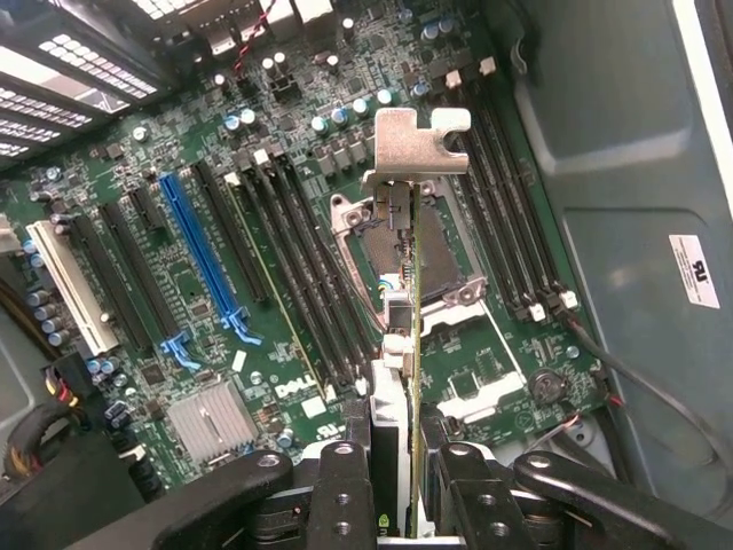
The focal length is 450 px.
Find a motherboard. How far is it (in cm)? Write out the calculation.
Position in the image: (207, 252)
Edge pixels: (48, 334), (540, 186)
Size in the image = sqrt((540 - 48)^2 + (334 - 186)^2) = 514 px
Actual size: about 32.0 cm
Depth = focal length * actual size / size in the image = 450 * 32.0 / 514 = 28.0 cm
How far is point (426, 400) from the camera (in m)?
0.296
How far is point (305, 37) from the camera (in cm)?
25.7
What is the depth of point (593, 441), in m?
0.321
